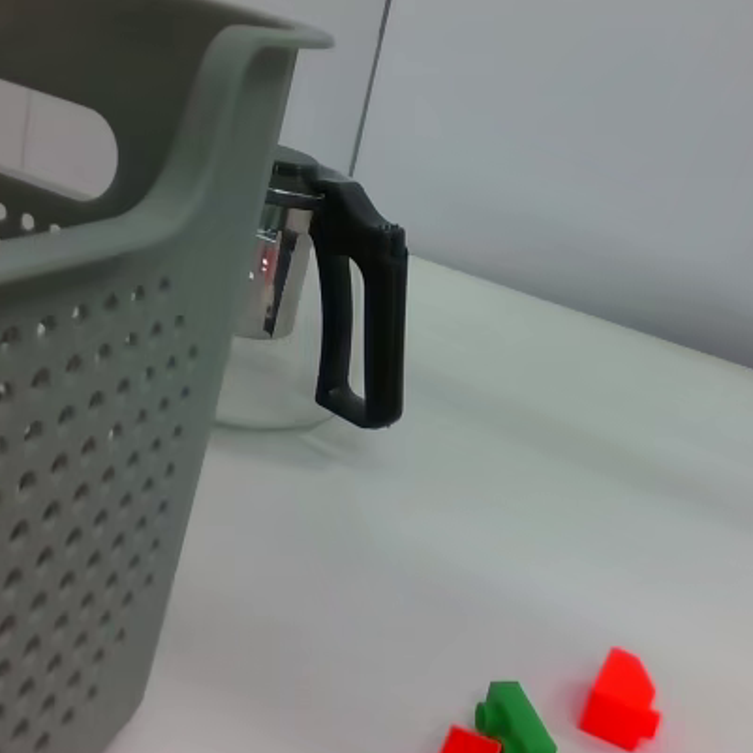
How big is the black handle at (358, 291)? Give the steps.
True size ≈ 10.6 cm
Edge pixels: (358, 186), (358, 425)
Size in pixels = 425 - 186 = 239 px
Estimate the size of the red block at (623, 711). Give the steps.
True size ≈ 2.6 cm
Edge pixels: (609, 740), (643, 671)
Size in pixels = √((643 - 609)² + (740 - 671)²) = 77 px
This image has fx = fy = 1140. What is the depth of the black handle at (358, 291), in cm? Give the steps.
Distance = focal length · true size / size in pixels = 1140 · 10.6 / 239 = 50.6 cm
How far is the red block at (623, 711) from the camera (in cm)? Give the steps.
Distance = focal length · true size / size in pixels = 1140 · 2.6 / 77 = 38.5 cm
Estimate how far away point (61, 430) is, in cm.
22.2
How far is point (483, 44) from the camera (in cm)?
86.1
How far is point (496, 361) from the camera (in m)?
0.70
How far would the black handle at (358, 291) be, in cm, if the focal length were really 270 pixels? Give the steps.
Distance = focal length · true size / size in pixels = 270 · 10.6 / 239 = 12.0 cm
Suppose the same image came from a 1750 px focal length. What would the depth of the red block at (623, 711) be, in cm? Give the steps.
Distance = focal length · true size / size in pixels = 1750 · 2.6 / 77 = 59.1 cm
